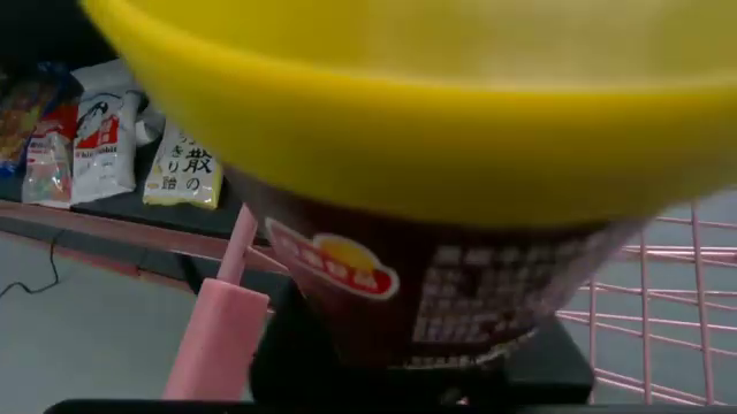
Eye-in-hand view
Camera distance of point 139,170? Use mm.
It's roughly 535 millimetres from the lens.
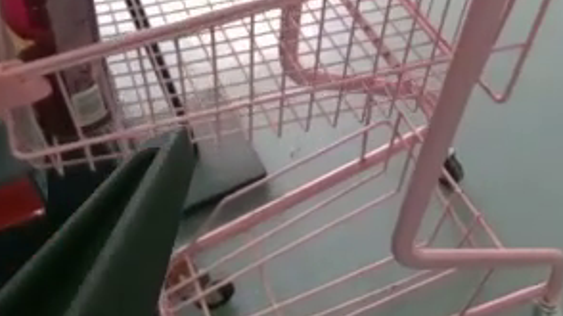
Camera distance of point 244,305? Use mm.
It's roughly 1074 millimetres from the lens.
